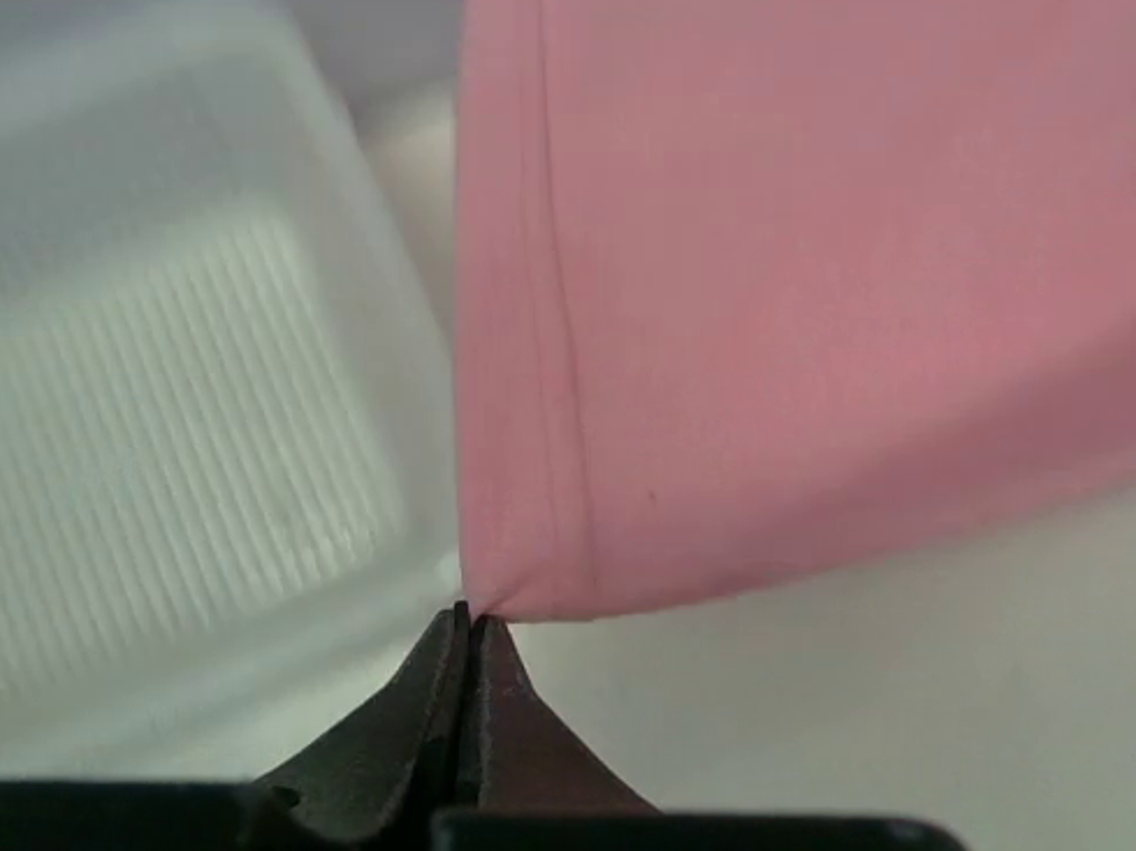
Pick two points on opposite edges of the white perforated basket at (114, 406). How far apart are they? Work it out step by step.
True size ≈ 32.3 cm
Opposite edges: (98, 25), (117, 748)
Apparent size = √((117 - 98)² + (748 - 25)²) = 723 px
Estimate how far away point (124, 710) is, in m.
0.454
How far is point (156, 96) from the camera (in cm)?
37.9
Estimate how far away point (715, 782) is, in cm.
44.0
